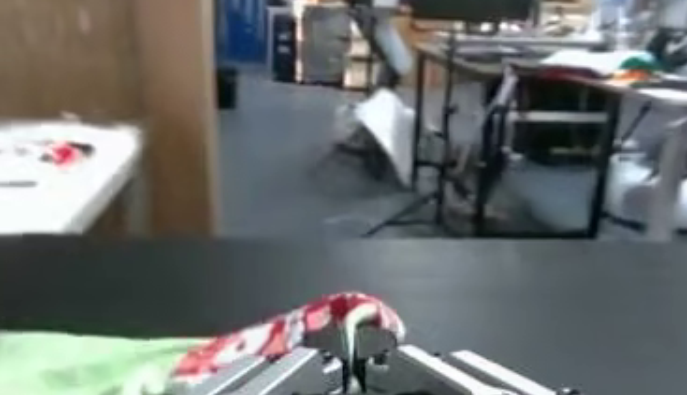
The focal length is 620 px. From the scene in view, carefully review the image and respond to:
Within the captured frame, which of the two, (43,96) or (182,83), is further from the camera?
(43,96)

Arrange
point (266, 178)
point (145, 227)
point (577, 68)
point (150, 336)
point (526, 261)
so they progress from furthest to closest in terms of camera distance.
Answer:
point (266, 178) → point (577, 68) → point (145, 227) → point (526, 261) → point (150, 336)

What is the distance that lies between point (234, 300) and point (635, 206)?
267.6 centimetres

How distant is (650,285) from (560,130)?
3.675 metres

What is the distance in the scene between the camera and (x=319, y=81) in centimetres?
635.6

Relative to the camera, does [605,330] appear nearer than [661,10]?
Yes

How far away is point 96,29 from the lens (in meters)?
1.321

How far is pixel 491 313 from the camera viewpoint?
51.7cm

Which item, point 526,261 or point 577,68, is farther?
point 577,68

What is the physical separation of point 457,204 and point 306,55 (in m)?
4.005

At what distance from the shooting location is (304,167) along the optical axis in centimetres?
360.9

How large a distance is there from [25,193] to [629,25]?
9.691 ft

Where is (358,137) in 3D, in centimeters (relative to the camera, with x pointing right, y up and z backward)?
(8.7, 36.9, -379.8)

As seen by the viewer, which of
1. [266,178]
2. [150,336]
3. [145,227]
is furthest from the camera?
[266,178]

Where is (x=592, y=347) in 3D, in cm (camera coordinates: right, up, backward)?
(19.0, -11.4, -47.6)

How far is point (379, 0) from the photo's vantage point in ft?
9.726

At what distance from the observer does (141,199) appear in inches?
46.77

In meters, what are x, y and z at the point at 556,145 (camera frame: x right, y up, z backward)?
(1.391, 0.343, -4.061)

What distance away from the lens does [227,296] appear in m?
0.526

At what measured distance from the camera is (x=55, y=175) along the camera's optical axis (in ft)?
2.665

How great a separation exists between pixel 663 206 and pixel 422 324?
154.4 cm

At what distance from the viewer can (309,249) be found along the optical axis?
62.1 cm

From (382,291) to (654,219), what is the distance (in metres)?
1.536
